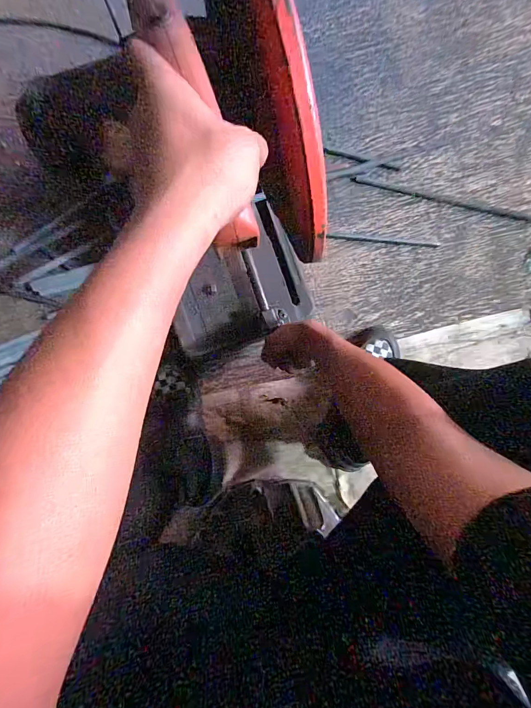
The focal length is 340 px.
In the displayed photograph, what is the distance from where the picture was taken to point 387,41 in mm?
685

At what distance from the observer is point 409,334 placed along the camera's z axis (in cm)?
69.1

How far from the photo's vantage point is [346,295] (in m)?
0.688

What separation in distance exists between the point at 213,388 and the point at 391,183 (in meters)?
0.551

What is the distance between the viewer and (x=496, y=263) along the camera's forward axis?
69.6 centimetres

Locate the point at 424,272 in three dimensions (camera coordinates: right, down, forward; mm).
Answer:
(331, -168, 697)

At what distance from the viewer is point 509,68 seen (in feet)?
2.277

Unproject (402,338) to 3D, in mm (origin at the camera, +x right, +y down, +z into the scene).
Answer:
(280, -30, 689)

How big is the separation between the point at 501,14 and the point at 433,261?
0.551m

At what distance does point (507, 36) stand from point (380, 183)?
1.395ft

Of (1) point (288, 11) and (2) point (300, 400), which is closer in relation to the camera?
(1) point (288, 11)

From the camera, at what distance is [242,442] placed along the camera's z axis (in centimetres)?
67.0

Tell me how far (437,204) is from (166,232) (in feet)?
2.338

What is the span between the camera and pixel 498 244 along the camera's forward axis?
2.272ft

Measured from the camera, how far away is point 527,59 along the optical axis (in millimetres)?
700

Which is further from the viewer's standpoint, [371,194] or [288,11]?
[371,194]

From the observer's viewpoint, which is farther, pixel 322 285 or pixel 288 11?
pixel 322 285

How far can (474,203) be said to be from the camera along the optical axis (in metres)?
0.694

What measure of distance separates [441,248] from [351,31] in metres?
0.485

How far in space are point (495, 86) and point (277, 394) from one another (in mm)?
792

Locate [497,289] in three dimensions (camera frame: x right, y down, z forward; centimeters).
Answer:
(48.6, -13.4, 70.1)
